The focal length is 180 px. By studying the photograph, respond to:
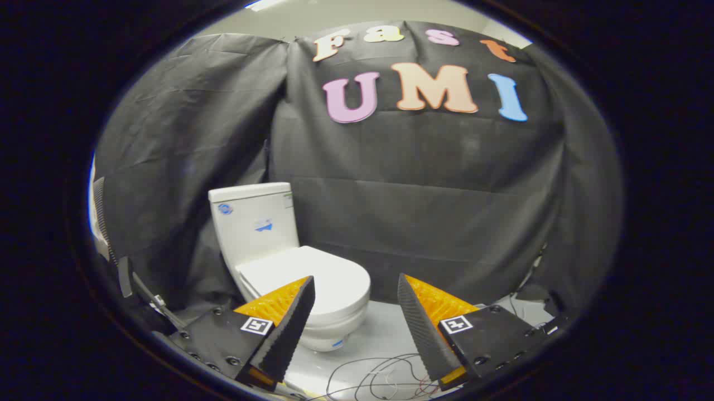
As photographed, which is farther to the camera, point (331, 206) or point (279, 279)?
point (331, 206)

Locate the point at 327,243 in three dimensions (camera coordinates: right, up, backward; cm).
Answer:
(-17.2, -20.4, -89.9)

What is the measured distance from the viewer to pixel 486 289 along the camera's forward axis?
2.143 ft

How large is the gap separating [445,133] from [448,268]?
669 millimetres

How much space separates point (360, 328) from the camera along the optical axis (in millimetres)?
613

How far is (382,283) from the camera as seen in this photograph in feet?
2.733

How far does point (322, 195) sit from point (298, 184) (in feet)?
0.506

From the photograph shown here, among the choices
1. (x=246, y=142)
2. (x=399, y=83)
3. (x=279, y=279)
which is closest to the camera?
(x=279, y=279)

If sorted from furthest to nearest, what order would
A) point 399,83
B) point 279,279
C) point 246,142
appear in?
point 246,142, point 399,83, point 279,279

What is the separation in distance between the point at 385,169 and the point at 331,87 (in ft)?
1.858

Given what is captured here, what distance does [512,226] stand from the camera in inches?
23.48

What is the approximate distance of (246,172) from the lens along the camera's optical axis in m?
0.768

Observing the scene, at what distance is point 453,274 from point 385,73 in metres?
1.106

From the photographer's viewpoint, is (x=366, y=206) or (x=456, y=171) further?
(x=366, y=206)

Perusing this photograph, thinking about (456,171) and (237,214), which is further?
(456,171)

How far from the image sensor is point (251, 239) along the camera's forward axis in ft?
1.782

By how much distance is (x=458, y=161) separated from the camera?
0.635 meters

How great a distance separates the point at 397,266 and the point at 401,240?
152mm

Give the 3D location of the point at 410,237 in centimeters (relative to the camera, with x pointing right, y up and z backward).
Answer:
(21.4, -14.6, -75.9)

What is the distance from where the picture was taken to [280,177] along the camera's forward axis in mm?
915

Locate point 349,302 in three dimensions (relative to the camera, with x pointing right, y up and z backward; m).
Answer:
(-0.028, -0.263, -0.386)

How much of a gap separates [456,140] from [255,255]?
0.910m

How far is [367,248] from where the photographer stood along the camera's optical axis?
834 millimetres
